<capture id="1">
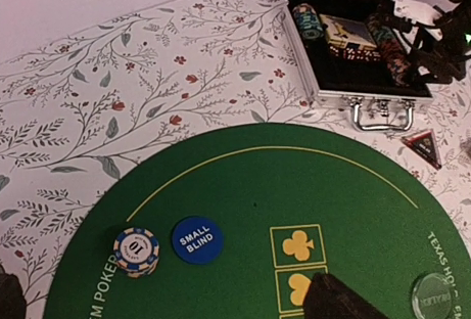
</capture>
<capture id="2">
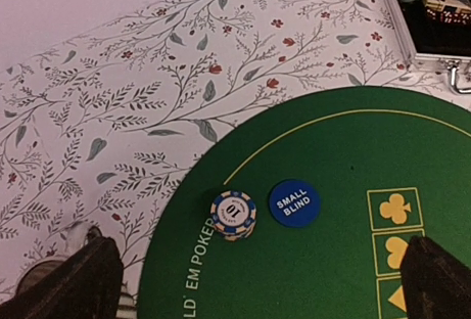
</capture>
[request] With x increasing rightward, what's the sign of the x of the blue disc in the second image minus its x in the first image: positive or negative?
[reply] positive
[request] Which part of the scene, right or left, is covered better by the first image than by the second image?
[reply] right
